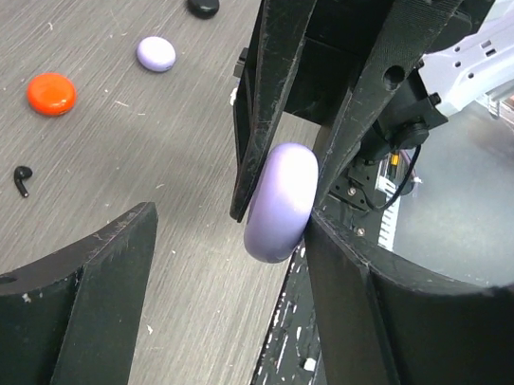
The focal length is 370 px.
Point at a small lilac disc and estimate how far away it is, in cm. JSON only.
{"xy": [156, 53], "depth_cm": 47.0}
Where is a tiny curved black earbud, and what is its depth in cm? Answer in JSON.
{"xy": [23, 173], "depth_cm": 36.8}
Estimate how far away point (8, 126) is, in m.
0.391
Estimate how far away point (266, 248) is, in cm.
13.7
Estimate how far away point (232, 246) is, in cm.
42.2
